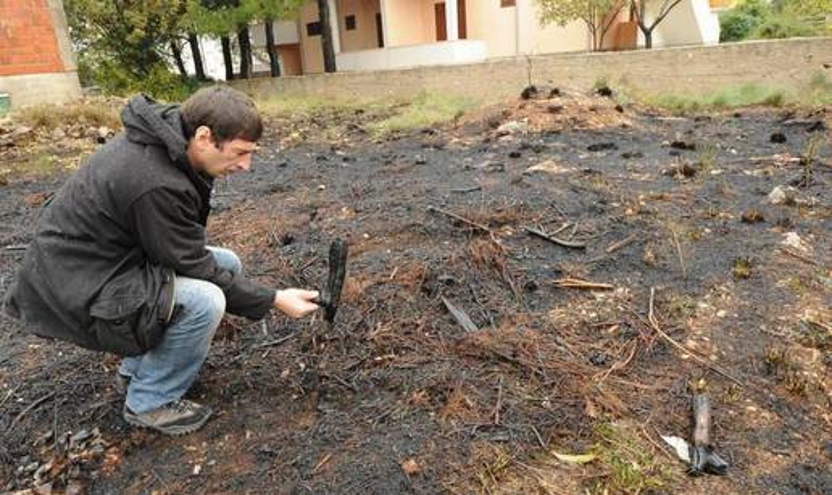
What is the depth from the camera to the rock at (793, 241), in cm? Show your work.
Edge pixels: (781, 240), (810, 248)
Real size across the view ≈ 16.9 cm
Size in the image = √((810 − 781)² + (248 − 240)²) = 30 px
Focal length ≈ 600 px
Depth = focal length × real size ÷ size in the image = 600 × 16.9 ÷ 30 = 338.0 cm
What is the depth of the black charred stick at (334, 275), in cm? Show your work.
Edge pixels: (342, 239), (325, 320)
Real size across the view ≈ 31.5 cm
Size in the image = √((342 − 325)² + (320 − 239)²) = 83 px
Depth = focal length × real size ÷ size in the image = 600 × 31.5 ÷ 83 = 227.7 cm
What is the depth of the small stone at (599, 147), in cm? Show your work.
Edge pixels: (586, 148), (616, 145)
Real size across the view ≈ 30.0 cm
Size in the image = √((616 − 586)² + (148 − 145)²) = 30 px
Depth = focal length × real size ÷ size in the image = 600 × 30.0 ÷ 30 = 600.0 cm
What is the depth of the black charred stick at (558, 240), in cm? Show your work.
Edge pixels: (524, 231), (585, 248)
Real size across the view ≈ 36.9 cm
Size in the image = √((585 − 524)² + (248 − 231)²) = 63 px
Depth = focal length × real size ÷ size in the image = 600 × 36.9 ÷ 63 = 351.4 cm
